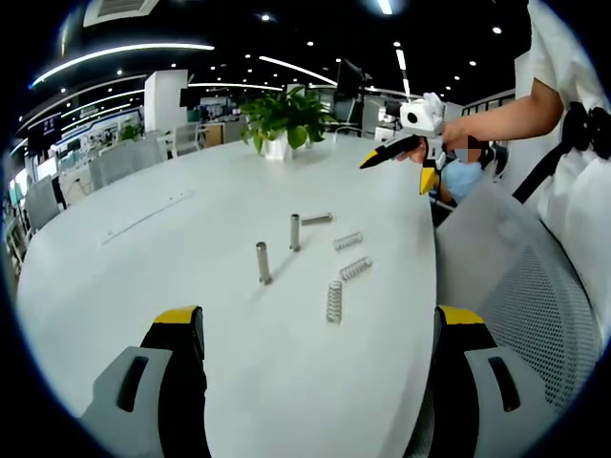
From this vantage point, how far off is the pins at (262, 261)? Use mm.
about 224 mm
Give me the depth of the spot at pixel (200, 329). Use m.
about 0.082 m
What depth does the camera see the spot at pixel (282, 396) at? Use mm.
about 127 mm
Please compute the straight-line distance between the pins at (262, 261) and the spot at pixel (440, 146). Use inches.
about 13.9 in
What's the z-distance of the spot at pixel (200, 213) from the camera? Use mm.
about 384 mm
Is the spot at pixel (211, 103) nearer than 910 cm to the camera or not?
yes
